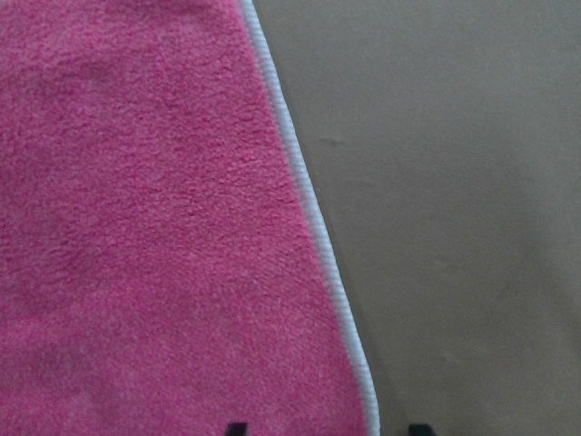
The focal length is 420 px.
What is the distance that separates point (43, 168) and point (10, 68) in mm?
45

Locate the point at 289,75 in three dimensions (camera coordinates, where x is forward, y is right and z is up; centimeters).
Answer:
(16.8, -0.1, 5.6)

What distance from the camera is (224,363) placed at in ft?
0.547

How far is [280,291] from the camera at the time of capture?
0.542 ft

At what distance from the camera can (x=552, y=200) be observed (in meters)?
0.158

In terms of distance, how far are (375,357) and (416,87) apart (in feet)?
0.347

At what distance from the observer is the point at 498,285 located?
0.159m

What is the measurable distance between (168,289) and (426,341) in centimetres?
10.3

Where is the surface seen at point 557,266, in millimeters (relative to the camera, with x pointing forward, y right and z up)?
(157, 100, -19)

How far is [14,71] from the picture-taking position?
175 mm

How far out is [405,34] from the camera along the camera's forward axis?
0.537 ft

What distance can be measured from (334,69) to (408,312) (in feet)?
0.326

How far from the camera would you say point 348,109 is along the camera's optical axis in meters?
0.165

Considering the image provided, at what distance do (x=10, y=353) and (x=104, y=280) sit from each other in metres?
0.051

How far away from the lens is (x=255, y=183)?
0.167 meters

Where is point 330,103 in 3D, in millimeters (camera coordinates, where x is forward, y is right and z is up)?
(166, 16, 45)

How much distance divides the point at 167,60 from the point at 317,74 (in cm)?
6.1

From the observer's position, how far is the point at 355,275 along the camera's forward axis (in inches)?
6.45
